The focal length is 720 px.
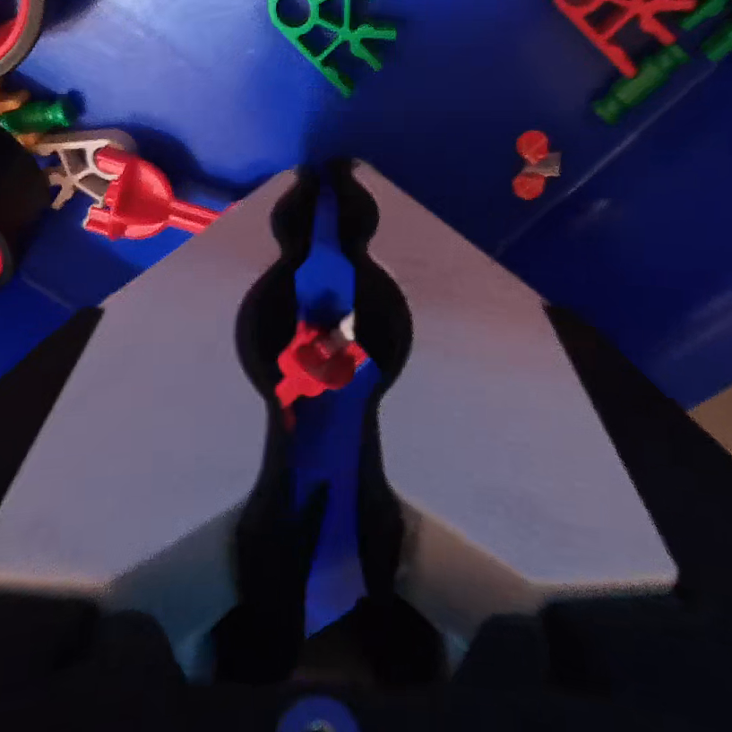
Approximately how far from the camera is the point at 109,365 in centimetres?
8.6

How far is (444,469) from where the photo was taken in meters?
0.076

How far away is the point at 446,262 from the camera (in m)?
0.103

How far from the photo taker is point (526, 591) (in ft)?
0.223

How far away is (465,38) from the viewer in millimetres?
127

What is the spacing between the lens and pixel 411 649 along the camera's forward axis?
8.46 inches

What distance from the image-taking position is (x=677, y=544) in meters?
0.072
